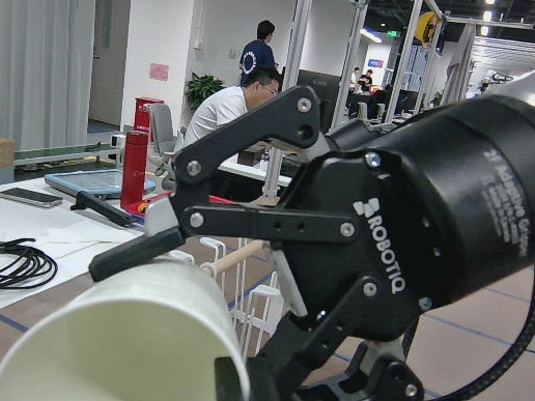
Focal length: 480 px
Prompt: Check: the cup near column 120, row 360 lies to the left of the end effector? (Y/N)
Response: Y

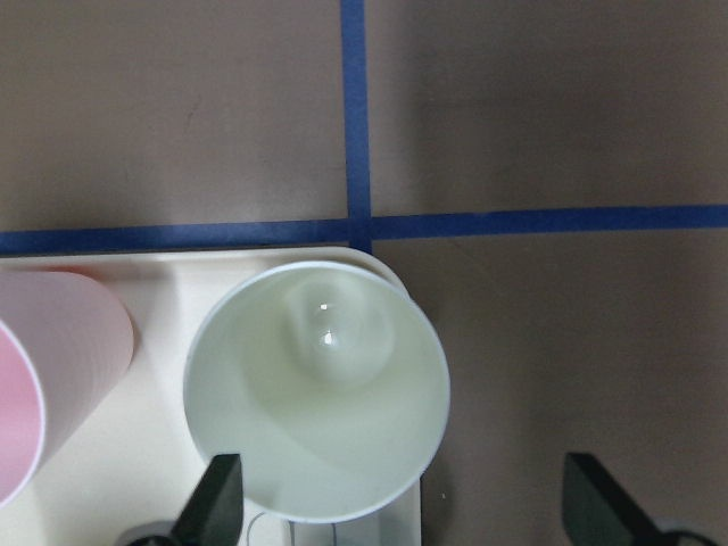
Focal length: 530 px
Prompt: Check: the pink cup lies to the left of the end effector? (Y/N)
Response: Y

